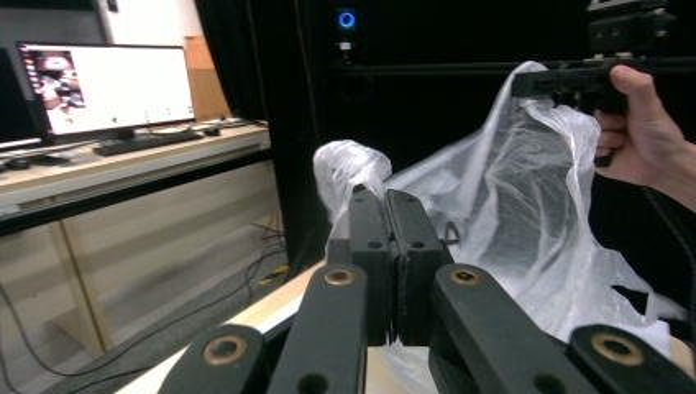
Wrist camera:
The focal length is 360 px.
Which of the two, pixel (x=127, y=288) or pixel (x=462, y=115), is further from the camera? Answer: pixel (x=127, y=288)
Which of the two, pixel (x=138, y=25) or pixel (x=45, y=146), is further from the camera? Answer: pixel (x=138, y=25)
Which of the two, pixel (x=650, y=59) or pixel (x=312, y=199), is further from the camera? Answer: pixel (x=312, y=199)
Distance of pixel (x=288, y=77) from the lens in m? Number only. Answer: 1.41
